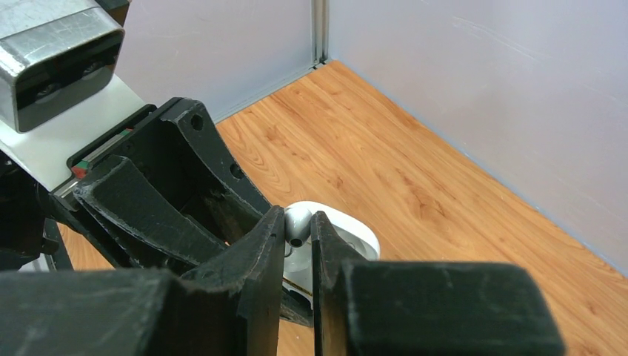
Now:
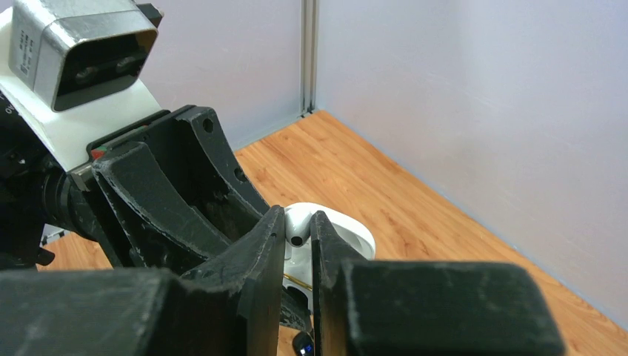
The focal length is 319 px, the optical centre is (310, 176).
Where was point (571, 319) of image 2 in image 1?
[590, 282]
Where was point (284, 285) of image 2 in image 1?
moved
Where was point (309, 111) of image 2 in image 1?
[322, 62]
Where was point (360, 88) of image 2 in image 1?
[376, 35]
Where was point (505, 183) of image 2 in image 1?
[533, 141]
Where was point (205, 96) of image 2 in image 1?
[209, 50]
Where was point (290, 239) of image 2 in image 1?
moved
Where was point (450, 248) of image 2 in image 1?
[468, 209]
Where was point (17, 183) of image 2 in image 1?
moved
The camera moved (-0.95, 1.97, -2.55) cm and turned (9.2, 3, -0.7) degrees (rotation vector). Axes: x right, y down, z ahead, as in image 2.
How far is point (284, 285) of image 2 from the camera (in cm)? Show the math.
Same point in image 1: it moved, so can't triangulate
Depth by eye: about 15.7 cm
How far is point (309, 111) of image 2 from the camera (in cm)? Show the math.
Same point in image 1: (322, 62)
Lens distortion: small
Corrected for the turn = (322, 62) rotated by (-9.2, -3, 0.7) degrees = (306, 117)
Parallax in y = 117 - 111 = 6 px, too small to triangulate
Depth by eye: about 92.5 cm
